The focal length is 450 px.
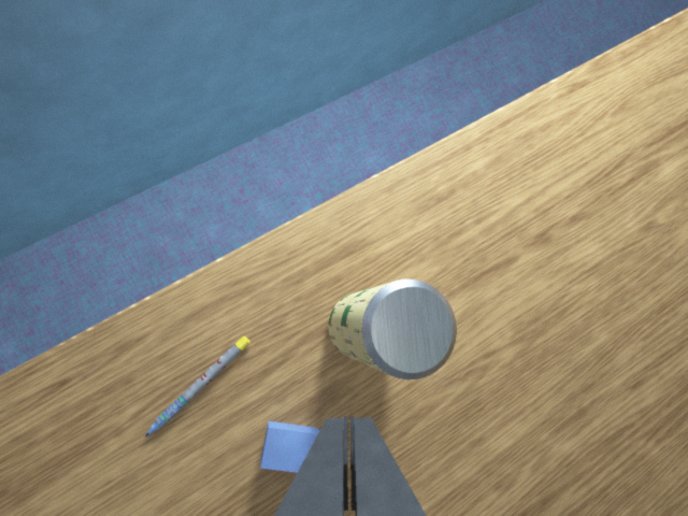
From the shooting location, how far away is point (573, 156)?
1.389 ft

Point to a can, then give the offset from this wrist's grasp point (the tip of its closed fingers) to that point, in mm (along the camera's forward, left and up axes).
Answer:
(396,328), offset (70, -25, 28)

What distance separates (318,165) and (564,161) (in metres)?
0.83

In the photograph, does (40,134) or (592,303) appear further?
(40,134)

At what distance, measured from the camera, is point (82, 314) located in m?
1.05

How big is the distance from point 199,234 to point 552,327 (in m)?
0.91

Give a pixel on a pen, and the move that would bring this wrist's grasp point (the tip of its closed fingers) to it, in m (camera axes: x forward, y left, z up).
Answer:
(199, 385), offset (0.168, 0.108, -0.028)

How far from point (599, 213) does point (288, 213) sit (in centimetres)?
83.8

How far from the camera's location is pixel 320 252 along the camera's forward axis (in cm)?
36.8

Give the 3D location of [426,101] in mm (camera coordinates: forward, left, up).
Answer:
(1273, -234, 446)

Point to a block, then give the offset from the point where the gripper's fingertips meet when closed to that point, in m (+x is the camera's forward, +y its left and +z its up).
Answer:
(286, 446), offset (0.160, 0.043, -0.071)

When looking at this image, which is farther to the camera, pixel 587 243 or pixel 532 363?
pixel 587 243

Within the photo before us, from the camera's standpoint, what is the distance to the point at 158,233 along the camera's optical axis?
109.9cm

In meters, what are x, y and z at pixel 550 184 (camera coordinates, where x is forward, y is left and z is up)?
(0.415, -0.193, 0.069)

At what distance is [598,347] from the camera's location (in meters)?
0.40

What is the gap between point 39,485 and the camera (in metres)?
0.31

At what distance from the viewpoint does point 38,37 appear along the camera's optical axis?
53.2 centimetres

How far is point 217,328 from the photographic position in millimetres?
346

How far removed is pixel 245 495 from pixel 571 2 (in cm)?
166.2
